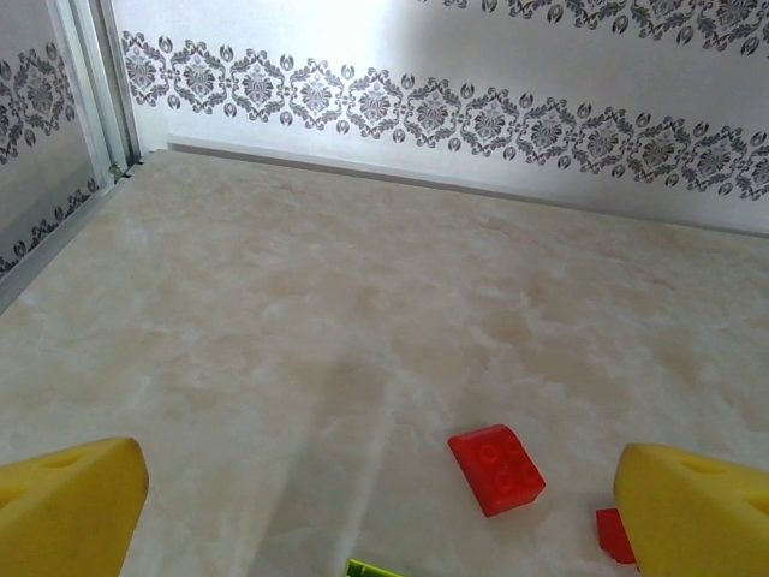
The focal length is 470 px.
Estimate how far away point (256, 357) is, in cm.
31.2
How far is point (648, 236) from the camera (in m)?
0.494
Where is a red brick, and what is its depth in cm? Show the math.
Pixel: (496, 469)
Edges: (479, 429), (518, 506)
Span in the image = sqrt((518 - 479)^2 + (506 - 429)^2) = 86 px
True span ≈ 4.4 cm
Distance from the camera = focal length * true span / span in the image = 470 * 4.4 / 86 = 24.0 cm
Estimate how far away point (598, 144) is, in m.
0.487
